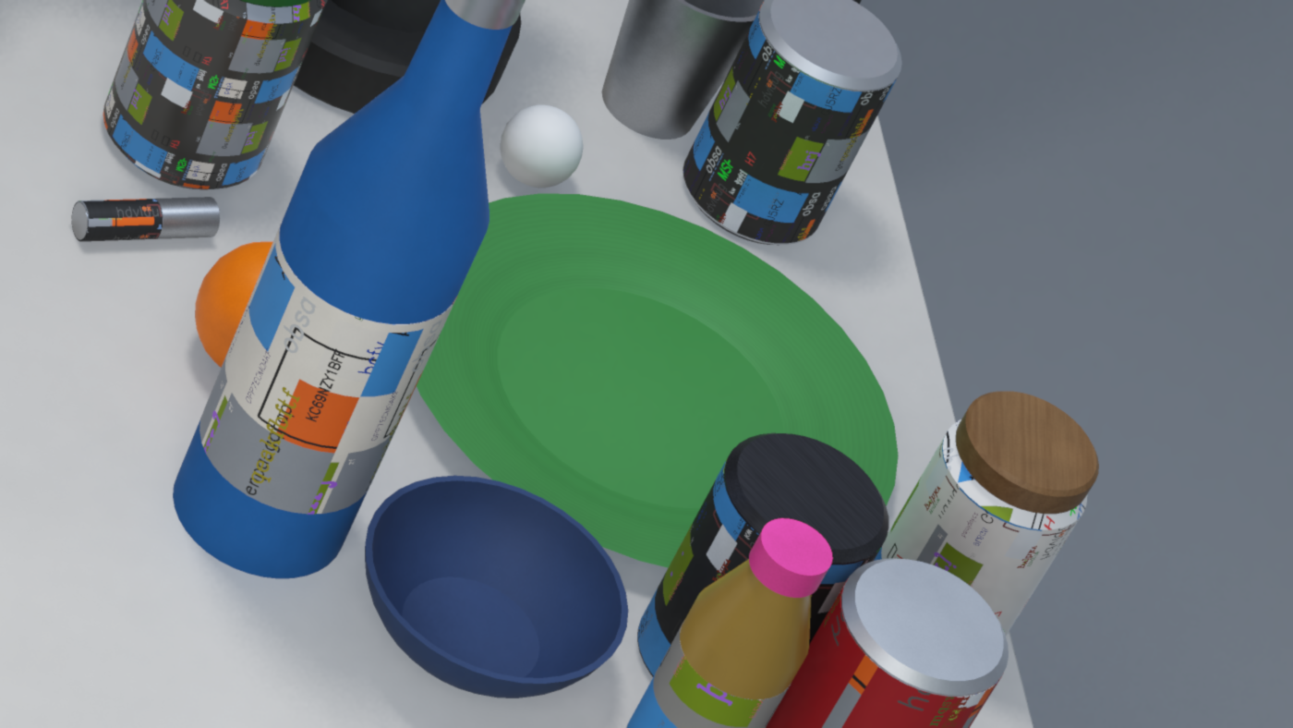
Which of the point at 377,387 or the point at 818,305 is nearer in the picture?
the point at 377,387

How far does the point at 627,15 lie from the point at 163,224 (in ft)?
0.97

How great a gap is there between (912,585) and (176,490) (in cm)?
31.1

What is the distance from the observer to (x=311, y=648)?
5.291 feet

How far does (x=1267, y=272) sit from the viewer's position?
3.64 m

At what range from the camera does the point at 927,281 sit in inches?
135.18

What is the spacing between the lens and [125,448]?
165.7cm

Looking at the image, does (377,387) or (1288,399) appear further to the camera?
(1288,399)

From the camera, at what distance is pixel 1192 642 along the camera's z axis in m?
3.21

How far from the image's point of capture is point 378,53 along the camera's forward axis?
1.86 meters

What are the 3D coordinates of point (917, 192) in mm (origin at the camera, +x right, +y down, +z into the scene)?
(244, -154, 3525)

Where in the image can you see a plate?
(638, 366)

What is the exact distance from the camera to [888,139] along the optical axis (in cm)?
356.8

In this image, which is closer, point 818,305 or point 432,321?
point 432,321

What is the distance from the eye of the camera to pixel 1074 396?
339.1 cm

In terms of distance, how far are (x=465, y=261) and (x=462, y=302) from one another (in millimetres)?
251

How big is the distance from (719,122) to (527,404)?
8.27 inches

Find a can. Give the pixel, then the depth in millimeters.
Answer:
(791, 118), 1870 millimeters

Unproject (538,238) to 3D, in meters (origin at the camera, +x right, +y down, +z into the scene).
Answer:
(-0.051, -0.059, 1.844)
